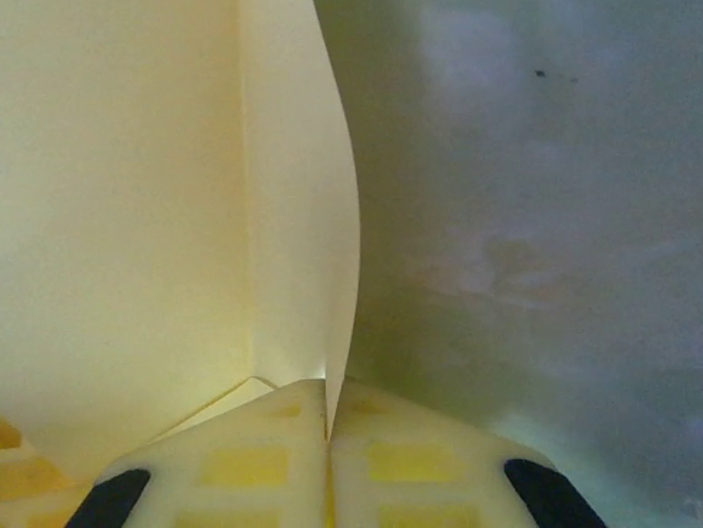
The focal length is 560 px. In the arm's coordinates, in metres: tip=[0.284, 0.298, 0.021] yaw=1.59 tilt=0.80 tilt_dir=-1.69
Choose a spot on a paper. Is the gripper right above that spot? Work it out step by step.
Paper: pixel (106, 185)
Going straight down, the gripper lands at: (355, 383)
Gap right in the image: about -0.031 m
Gap up in the image: about 0.036 m
Image right, in the arm's axes = (cos(yaw), sin(yaw)) = (cos(1.59), sin(1.59)) = (-0.019, 1.000)
Image up, in the arm's axes = (-sin(yaw), cos(yaw)) = (-1.000, -0.019)
Move = gap right * image right + gap up * image up = -0.031 * (-0.019, 1.000) + 0.036 * (-1.000, -0.019) = (-0.035, -0.032) m
Goal = tip + move = (0.284, 0.298) + (-0.035, -0.032) = (0.249, 0.266) m
Distance to move = sqrt((-0.035)^2 + (-0.032)^2) = 0.047 m
Lined up (within 0.02 m)? 0.047 >= 0.02, so no
